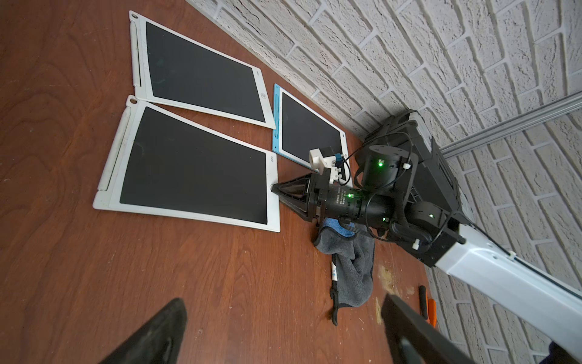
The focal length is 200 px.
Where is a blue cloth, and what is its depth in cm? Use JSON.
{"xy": [332, 225], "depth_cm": 42.7}
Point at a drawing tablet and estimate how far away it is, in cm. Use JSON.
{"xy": [186, 76], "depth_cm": 35.2}
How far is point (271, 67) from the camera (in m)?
0.558
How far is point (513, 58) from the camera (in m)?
0.515
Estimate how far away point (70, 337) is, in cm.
19.1
